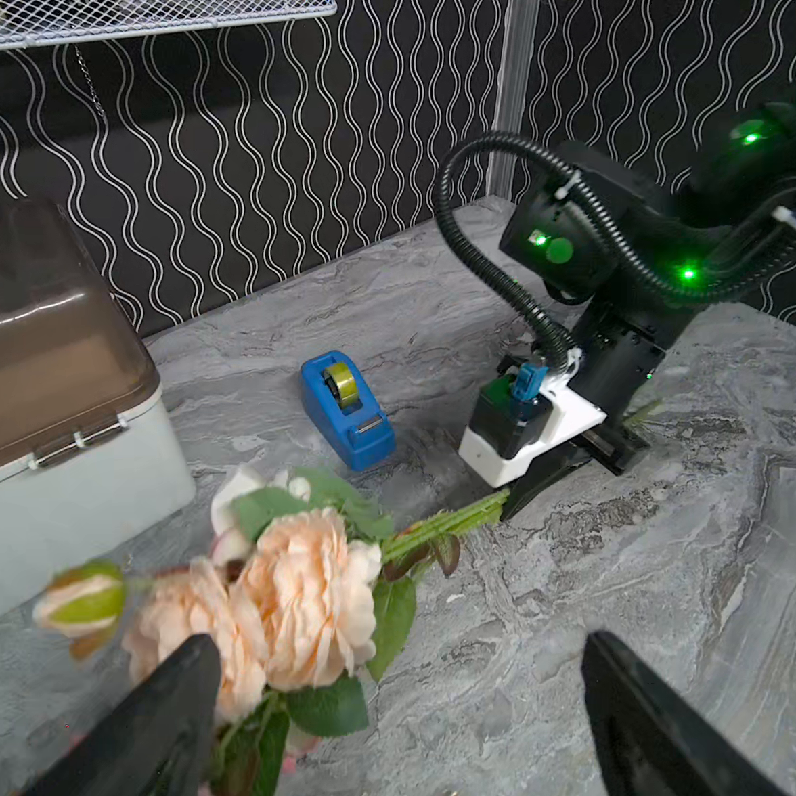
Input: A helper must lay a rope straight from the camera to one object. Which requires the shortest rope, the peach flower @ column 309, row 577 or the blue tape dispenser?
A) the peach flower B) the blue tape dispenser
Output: A
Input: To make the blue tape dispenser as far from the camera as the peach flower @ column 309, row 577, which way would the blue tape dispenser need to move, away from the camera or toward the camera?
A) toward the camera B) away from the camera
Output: A
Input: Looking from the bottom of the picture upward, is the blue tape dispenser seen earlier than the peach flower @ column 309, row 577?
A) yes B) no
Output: B
